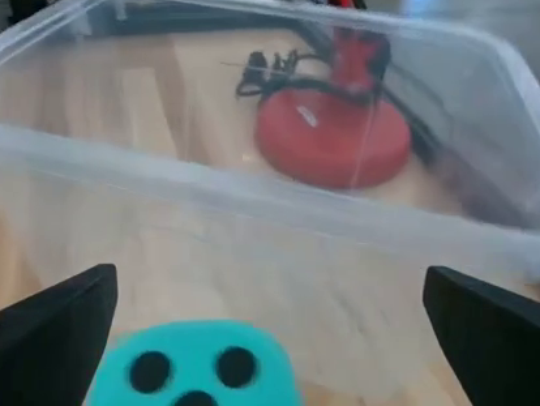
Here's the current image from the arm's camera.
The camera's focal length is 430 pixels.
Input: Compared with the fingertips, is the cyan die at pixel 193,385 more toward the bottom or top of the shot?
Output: The cyan die at pixel 193,385 is closer to the bottom edge than the fingertips.
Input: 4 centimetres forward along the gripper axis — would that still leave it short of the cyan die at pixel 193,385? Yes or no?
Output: No.
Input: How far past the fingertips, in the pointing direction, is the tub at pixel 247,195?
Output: Looks like 2.9 centimetres.
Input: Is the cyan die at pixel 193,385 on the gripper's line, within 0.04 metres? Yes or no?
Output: No.
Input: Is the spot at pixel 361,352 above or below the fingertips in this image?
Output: The spot at pixel 361,352 appears below the fingertips in the image.
